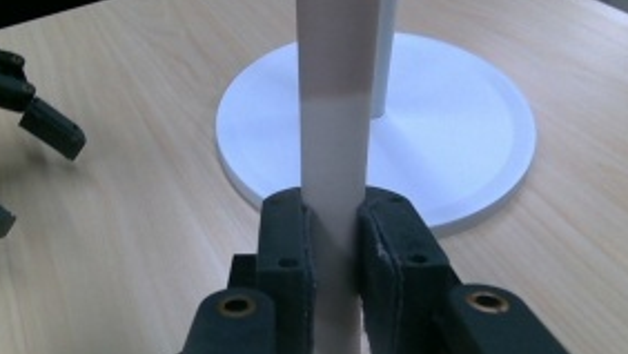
[request] Checking: how far is the spoon at pixel (335, 101) from my camera right now, in metres? Digits only.
[reply] 0.087
[request] Compute the depth of point (192, 74) in camera coordinates. (in metres) Digits only.
[reply] 0.391
[request] How far into the scene is point (3, 152), counting from the camera, in metres? Digits only.
[reply] 0.329
[request] If I'm looking through this camera, how far away is point (577, 310), in metres? Digits only.
[reply] 0.238
[request] What's the depth of point (553, 83) in this frame, in metres? Digits only.
[reply] 0.373
[request] does point (611, 217) exceed 0.17 meters in distance from the camera
True or false?
[reply] true
[request] Of point (557, 310) and point (283, 299), which sits deeper in the scene?
[reply] point (557, 310)
